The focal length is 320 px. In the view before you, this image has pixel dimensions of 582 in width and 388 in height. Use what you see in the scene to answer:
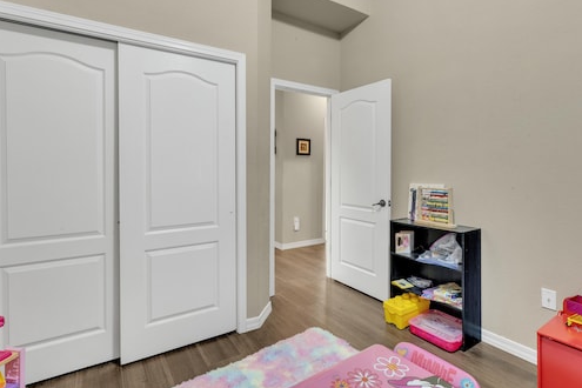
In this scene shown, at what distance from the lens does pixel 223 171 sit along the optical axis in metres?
2.36

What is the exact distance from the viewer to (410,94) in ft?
9.06

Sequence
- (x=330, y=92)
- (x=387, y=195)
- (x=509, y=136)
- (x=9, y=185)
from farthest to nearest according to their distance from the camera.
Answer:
(x=330, y=92) > (x=387, y=195) > (x=509, y=136) > (x=9, y=185)

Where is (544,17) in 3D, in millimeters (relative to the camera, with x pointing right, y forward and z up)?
(1628, 1929, 1137)

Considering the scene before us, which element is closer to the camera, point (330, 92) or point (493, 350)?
point (493, 350)

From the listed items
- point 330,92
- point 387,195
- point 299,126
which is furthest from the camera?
point 299,126

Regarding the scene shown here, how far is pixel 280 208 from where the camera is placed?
15.6 ft

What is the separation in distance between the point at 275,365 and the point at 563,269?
1894 mm

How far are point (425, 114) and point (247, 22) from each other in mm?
1648

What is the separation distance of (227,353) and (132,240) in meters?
0.99

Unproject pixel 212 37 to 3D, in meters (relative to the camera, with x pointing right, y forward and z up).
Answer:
(-0.56, 2.20, 1.13)

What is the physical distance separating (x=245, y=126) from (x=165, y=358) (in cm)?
168

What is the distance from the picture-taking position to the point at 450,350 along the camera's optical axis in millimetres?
2252

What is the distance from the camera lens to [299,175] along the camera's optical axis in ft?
16.3

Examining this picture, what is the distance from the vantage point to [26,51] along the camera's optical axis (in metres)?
1.73

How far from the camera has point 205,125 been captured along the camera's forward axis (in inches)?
88.7

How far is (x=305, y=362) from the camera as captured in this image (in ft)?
6.95

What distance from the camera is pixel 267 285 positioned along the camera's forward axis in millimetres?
2718

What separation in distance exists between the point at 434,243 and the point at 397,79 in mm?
1496

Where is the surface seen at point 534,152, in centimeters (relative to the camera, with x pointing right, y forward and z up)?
(160, 205, 28)

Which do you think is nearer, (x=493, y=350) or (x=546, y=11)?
(x=546, y=11)

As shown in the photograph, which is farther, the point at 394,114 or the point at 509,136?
the point at 394,114

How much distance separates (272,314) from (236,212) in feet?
3.26
